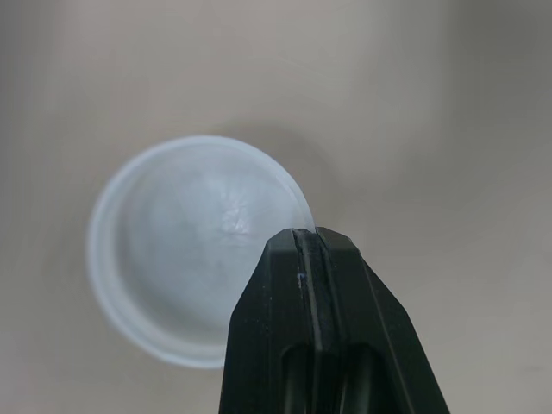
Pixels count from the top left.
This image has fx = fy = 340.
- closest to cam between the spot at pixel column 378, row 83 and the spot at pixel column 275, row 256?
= spot at pixel column 275, row 256
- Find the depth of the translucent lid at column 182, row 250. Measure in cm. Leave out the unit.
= 10.6
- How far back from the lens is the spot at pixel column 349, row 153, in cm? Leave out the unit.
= 10.6
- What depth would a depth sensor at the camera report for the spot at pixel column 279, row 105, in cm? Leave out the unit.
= 10.5
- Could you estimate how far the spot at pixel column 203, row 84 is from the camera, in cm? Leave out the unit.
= 10.3
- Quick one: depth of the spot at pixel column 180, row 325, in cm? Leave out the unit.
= 10.2
